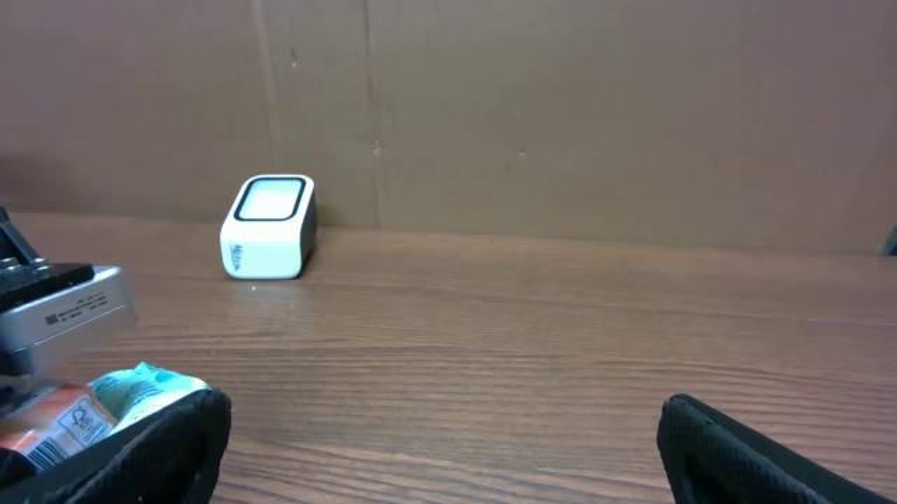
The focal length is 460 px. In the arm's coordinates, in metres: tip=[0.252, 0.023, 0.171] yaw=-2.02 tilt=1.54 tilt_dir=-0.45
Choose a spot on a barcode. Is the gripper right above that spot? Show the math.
Barcode: at (48, 454)
Going straight down, the gripper lands: below the image
Offset right in the image ≈ -0.138 m
Offset up in the image ≈ 0.038 m
Image right, in the arm's axes = (cos(yaw), sin(yaw)) = (cos(-2.02), sin(-2.02)) = (-0.434, -0.901)
Image up, in the arm's axes = (-sin(yaw), cos(yaw)) = (0.901, -0.434)
Move = offset right * image right + offset up * image up = -0.138 * (-0.434, -0.901) + 0.038 * (0.901, -0.434) = (0.094, 0.108) m
Goal = tip + move = (0.252, 0.023) + (0.094, 0.108) = (0.346, 0.131) m
Distance to move = sqrt(0.094^2 + 0.108^2) = 0.143 m
Lined up (within 0.02 m)? 0.143 >= 0.02, so no
